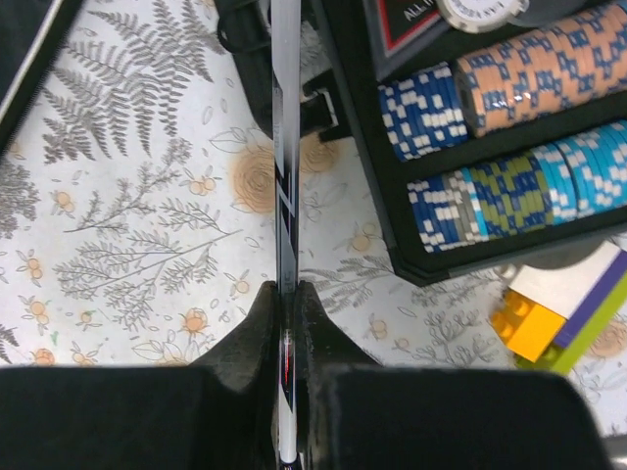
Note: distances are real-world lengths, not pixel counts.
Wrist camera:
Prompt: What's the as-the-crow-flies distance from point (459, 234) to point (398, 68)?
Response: ~87 mm

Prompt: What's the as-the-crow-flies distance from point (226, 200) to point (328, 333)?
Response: ~209 mm

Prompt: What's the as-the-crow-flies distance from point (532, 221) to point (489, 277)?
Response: ~81 mm

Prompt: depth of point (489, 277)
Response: ~280 mm

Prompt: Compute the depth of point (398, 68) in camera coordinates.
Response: ~209 mm

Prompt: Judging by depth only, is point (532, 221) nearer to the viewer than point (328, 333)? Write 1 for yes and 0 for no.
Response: 0

